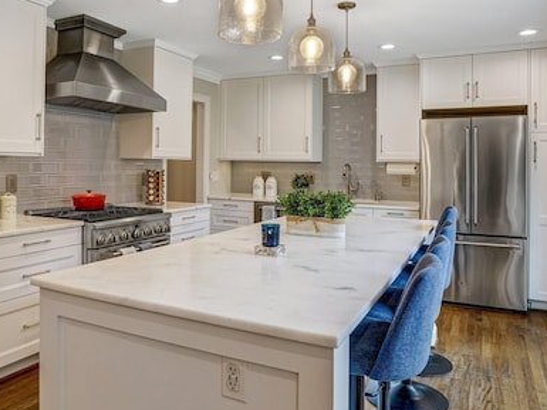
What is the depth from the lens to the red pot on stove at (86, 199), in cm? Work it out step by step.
Edge pixels: (71, 200), (106, 200)
Real span parallel to the image plane ≈ 26.8 cm
Apparent span = 106 - 71 = 35 px
Focal length ≈ 490 px
Distance from the camera = focal length × real span / apparent span = 490 × 26.8 / 35 = 375.2 cm
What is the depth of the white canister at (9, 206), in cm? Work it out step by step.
Edge pixels: (8, 191), (8, 221)
Real span parallel to the image plane ≈ 19.6 cm
Apparent span = 221 - 191 = 30 px
Distance from the camera = focal length × real span / apparent span = 490 × 19.6 / 30 = 320.1 cm
